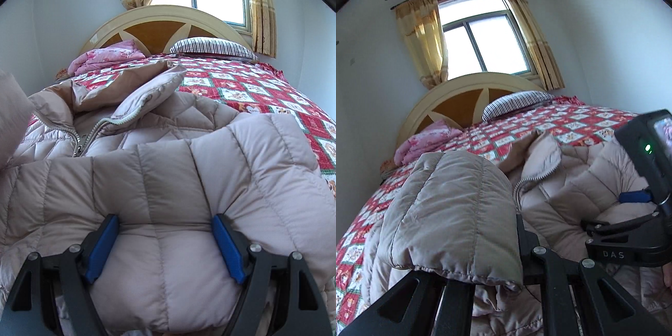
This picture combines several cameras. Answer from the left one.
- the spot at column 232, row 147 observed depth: 10.6 cm
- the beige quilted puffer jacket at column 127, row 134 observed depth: 15.1 cm
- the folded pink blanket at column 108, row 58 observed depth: 77.0 cm
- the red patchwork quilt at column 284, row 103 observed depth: 28.0 cm
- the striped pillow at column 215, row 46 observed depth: 74.4 cm
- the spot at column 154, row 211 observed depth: 9.5 cm
